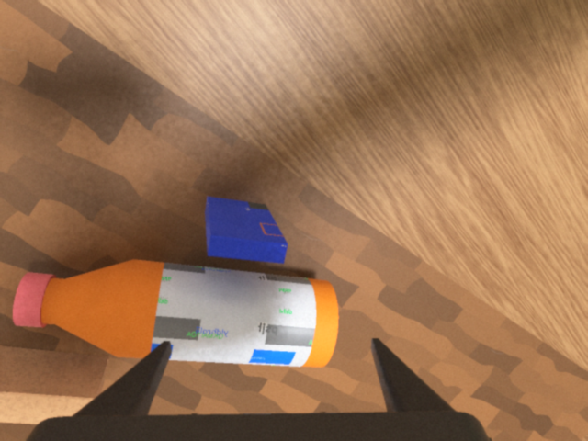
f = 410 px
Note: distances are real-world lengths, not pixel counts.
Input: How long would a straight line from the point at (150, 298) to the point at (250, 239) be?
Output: 2.8 inches
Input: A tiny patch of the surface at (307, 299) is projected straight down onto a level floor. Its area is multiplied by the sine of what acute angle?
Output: 32°
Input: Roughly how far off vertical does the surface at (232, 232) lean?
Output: 0°
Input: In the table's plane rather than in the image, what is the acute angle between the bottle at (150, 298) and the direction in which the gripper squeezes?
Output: 13°
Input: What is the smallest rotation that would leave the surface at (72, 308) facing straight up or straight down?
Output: 31°
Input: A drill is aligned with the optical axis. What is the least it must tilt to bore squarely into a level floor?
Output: 22°
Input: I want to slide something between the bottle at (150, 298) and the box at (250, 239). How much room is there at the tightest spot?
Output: 1.1 inches
